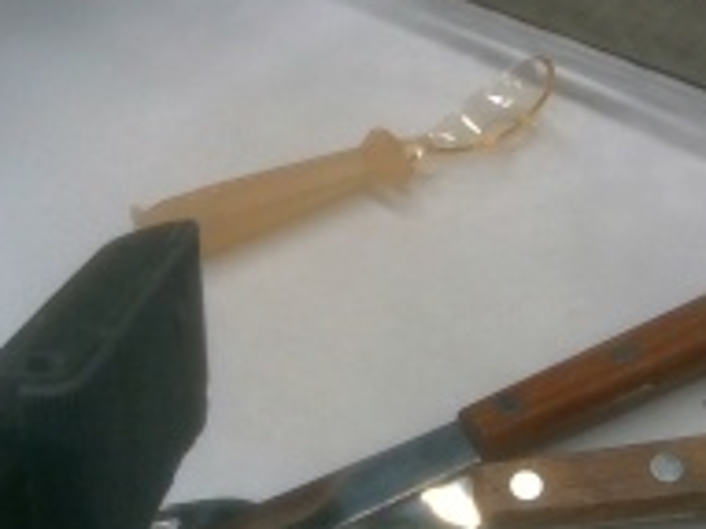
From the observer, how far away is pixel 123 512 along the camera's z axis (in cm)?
7.7

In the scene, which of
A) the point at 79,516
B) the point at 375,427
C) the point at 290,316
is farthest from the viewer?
the point at 290,316

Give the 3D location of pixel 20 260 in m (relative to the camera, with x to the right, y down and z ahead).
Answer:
(-0.101, -0.001, 0.251)

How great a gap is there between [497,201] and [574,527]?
0.098m

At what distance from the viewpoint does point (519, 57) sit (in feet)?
0.871

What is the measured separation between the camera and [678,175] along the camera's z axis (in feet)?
0.708

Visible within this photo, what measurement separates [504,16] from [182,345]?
223 mm

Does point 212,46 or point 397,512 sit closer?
point 397,512

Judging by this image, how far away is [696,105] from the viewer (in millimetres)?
232

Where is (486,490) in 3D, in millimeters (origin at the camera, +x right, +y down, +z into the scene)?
(26, 43, 156)

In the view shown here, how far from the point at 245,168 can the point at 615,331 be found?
127 millimetres

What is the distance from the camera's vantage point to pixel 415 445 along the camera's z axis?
16.8 centimetres

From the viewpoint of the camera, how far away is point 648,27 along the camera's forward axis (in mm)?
232

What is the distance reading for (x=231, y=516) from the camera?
0.543 ft

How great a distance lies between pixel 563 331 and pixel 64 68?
230 mm

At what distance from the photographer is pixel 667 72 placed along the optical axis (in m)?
0.238

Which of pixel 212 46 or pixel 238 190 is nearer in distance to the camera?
pixel 238 190
